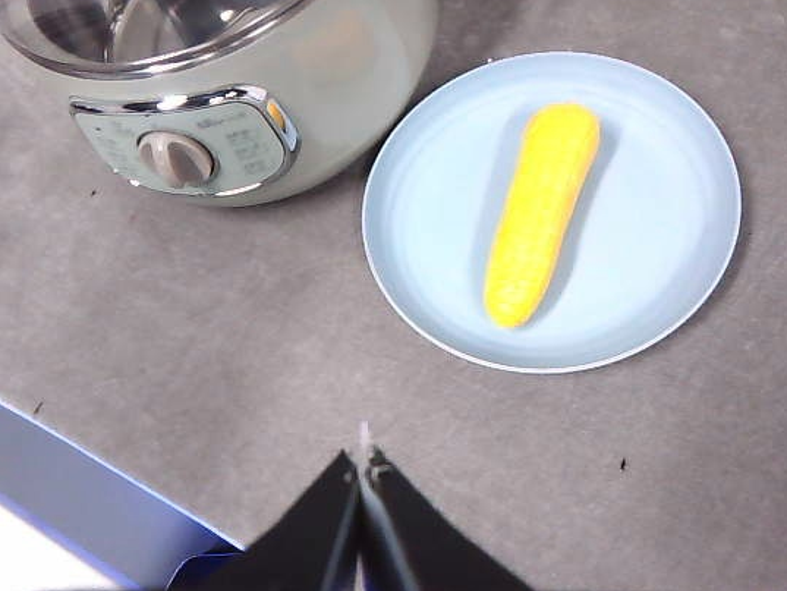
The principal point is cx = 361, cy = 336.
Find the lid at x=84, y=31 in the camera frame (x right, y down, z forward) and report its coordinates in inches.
(-6.6, -7.2, 15.7)

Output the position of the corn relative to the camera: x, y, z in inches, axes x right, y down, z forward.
(4.3, -4.4, 14.2)

